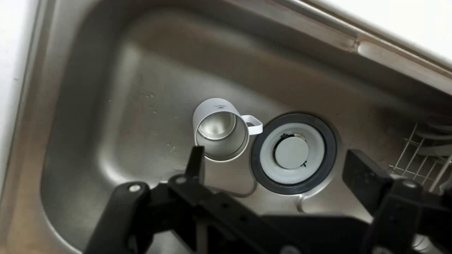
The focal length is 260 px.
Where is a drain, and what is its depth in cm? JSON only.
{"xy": [294, 146], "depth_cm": 55.6}
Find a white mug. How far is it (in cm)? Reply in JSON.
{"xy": [221, 129], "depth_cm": 49.1}
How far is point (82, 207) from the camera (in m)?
0.396
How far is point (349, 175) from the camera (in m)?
0.153
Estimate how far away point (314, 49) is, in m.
0.454
